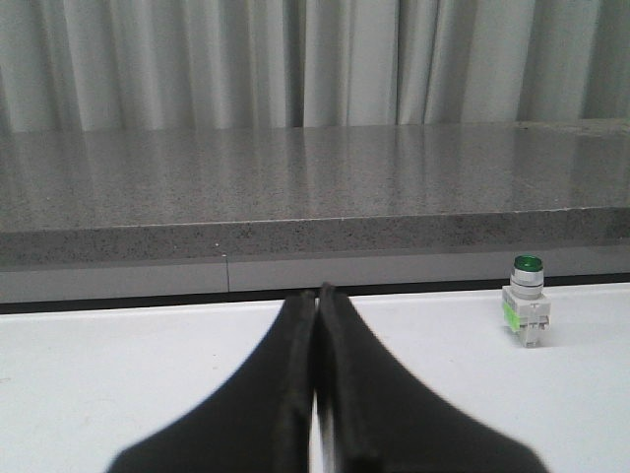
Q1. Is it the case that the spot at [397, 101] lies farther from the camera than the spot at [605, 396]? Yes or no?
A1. Yes.

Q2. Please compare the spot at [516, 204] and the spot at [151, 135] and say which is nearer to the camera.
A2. The spot at [516, 204], I think.

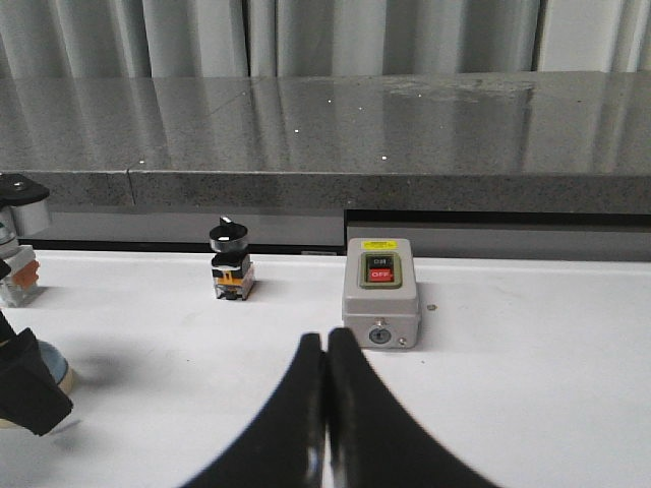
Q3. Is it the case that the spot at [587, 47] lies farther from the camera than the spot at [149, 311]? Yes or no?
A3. Yes.

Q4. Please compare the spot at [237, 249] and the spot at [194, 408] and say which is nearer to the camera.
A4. The spot at [194, 408], I think.

